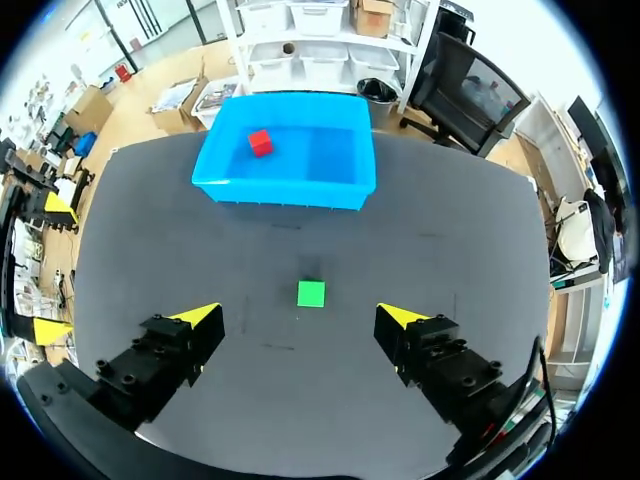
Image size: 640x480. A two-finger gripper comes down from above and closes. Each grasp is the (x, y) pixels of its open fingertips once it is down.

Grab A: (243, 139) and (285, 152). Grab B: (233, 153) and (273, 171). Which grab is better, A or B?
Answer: A

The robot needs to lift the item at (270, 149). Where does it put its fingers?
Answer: [[247, 153], [276, 141]]

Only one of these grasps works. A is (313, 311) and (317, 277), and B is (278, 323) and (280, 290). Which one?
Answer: A

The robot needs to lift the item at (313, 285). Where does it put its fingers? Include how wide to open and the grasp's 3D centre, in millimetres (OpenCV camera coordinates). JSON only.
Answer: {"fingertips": [[291, 293], [332, 294]], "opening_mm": 50, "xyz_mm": [5, 74, 250]}

